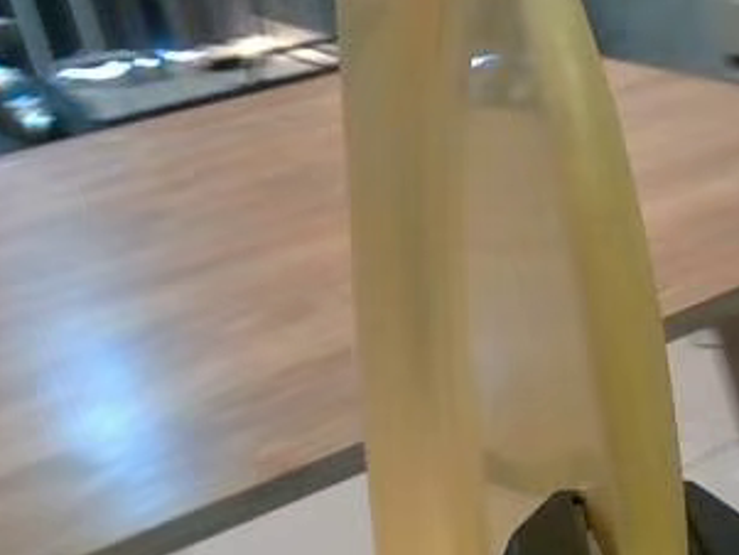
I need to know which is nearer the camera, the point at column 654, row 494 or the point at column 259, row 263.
the point at column 654, row 494
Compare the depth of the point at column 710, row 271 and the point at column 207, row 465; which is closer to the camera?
the point at column 207, row 465
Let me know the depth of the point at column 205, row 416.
41.9 centimeters
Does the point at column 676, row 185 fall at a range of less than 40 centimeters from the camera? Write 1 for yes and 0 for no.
0
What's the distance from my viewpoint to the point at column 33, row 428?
43.6 centimeters
